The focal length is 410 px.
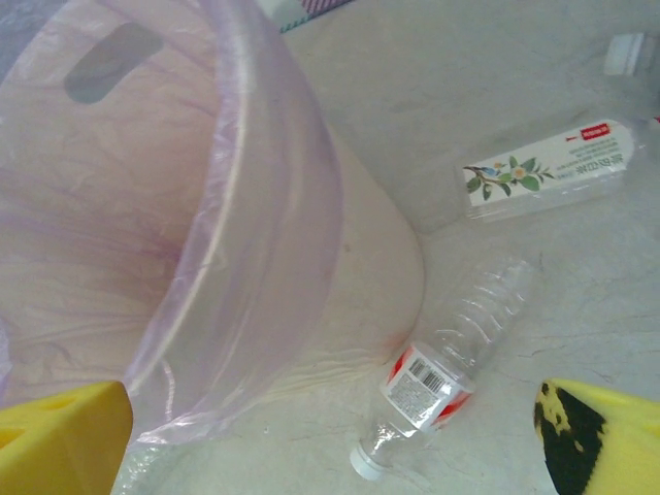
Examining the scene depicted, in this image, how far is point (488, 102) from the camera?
0.41 m

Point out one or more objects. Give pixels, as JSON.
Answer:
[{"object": "red-labelled clear bottle", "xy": [443, 376]}]

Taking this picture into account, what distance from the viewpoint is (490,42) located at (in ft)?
1.41

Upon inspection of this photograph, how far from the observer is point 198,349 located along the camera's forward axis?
148mm

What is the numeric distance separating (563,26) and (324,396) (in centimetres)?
44.4

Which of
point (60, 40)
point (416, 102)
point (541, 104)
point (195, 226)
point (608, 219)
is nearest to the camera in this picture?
point (195, 226)

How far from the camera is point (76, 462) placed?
2.94 inches

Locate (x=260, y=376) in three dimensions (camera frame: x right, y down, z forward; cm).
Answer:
(-3.1, 6.1, 19.1)

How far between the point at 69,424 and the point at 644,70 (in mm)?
466

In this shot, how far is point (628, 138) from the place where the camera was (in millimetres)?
291

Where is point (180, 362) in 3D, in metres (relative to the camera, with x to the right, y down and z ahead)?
(-0.052, 0.041, 0.145)

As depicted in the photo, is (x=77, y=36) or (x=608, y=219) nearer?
(x=77, y=36)

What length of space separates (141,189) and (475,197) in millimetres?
294

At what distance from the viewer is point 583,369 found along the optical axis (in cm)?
32.2

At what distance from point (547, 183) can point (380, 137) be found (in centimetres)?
20.5

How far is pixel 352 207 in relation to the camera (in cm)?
22.7

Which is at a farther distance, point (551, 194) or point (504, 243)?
point (504, 243)

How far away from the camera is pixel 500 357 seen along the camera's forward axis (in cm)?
35.4
